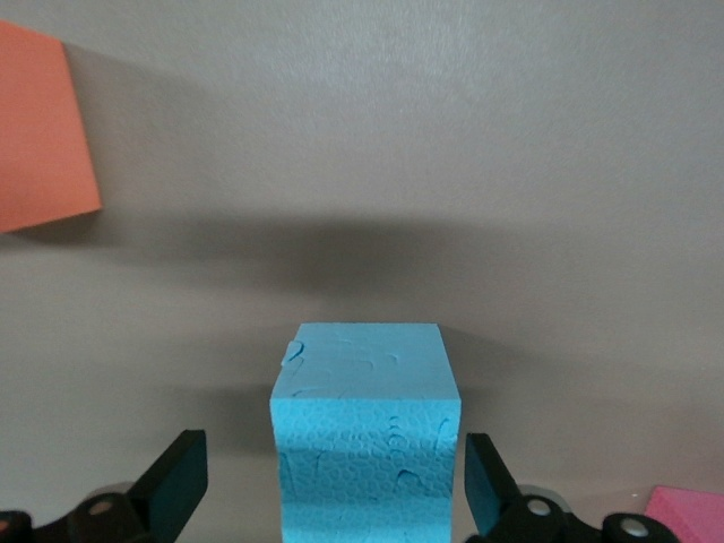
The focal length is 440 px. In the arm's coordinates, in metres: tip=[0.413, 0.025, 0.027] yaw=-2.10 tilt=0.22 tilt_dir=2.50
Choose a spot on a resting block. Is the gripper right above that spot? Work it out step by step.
Resting block: at (365, 398)
Going straight down, the gripper lands at: (337, 442)
Offset right in the picture: about 0.012 m
Offset up in the picture: about 0.033 m
Picture right, in the arm's axes = (cos(yaw), sin(yaw)) = (cos(-2.10), sin(-2.10)) = (-0.505, -0.863)
Picture up, in the arm's axes = (-sin(yaw), cos(yaw)) = (0.863, -0.505)
Move = offset right * picture right + offset up * picture up = 0.012 * (-0.505, -0.863) + 0.033 * (0.863, -0.505) = (0.022, -0.027) m
Goal = tip + move = (0.413, 0.025) + (0.022, -0.027) = (0.435, -0.002) m
Length of the move = sqrt(0.022^2 + (-0.027)^2) = 0.035 m
Lined up (within 0.02 m)? 0.035 >= 0.02, so no
